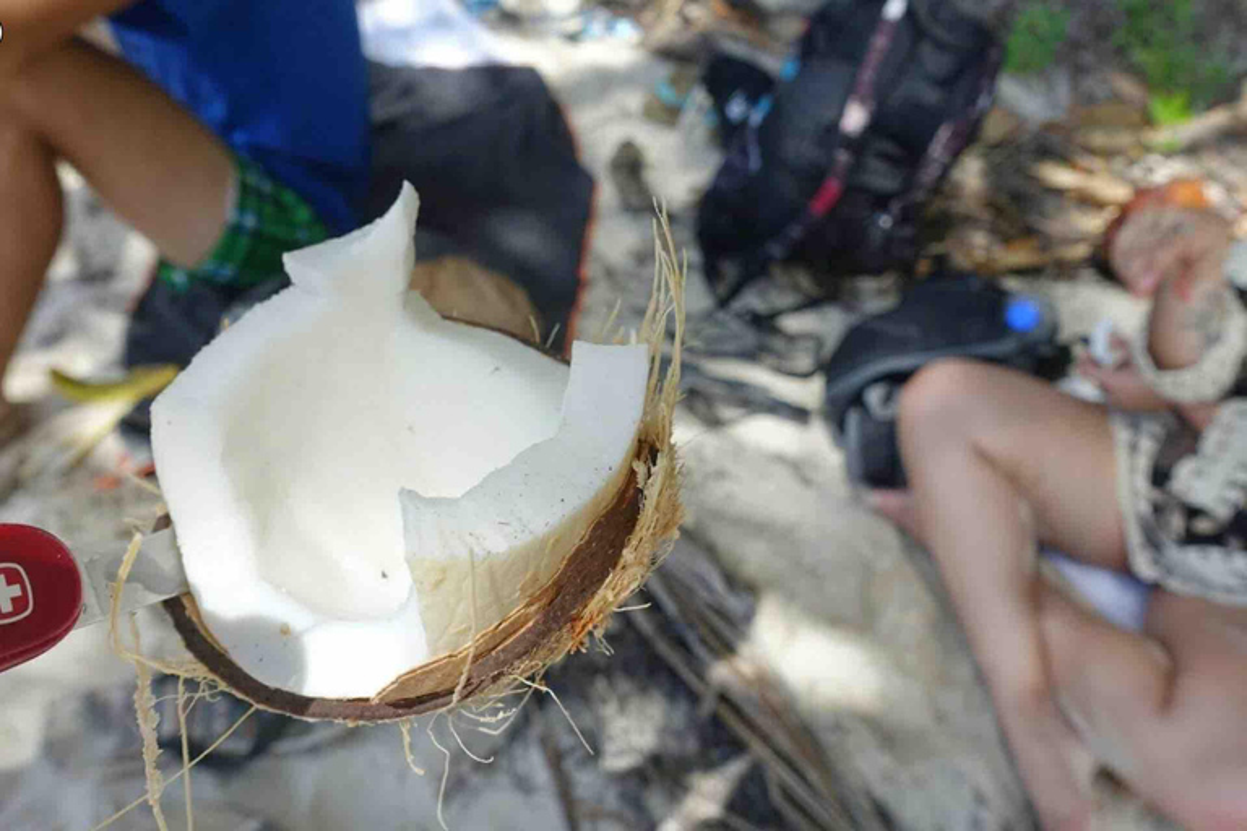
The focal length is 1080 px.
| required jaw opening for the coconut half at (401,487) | 4.1 inches. |
